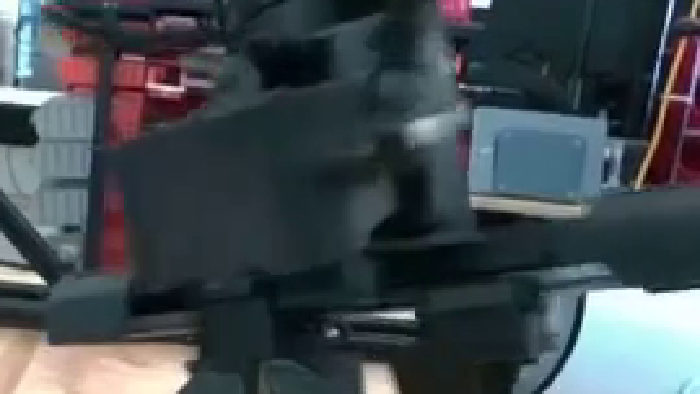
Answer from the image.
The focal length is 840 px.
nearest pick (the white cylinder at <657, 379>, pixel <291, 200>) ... Pixel <291, 200>
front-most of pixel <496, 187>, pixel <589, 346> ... Pixel <589, 346>
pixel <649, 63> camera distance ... 4.76 metres
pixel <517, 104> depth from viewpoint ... 2.49 metres
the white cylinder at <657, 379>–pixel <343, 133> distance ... 0.34 metres
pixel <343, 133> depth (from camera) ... 0.16 metres
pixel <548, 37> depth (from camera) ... 4.68 metres
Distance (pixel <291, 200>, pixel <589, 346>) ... 0.31 metres
